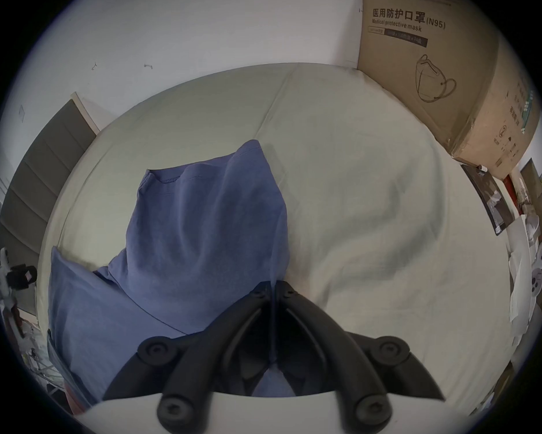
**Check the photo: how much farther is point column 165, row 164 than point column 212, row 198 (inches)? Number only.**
1.7

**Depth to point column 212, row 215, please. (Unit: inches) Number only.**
5.7

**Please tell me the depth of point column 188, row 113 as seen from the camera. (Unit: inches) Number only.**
10.8

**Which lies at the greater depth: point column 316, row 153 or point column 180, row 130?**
point column 180, row 130

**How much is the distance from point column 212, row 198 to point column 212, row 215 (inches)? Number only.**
0.8

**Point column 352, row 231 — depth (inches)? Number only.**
5.1

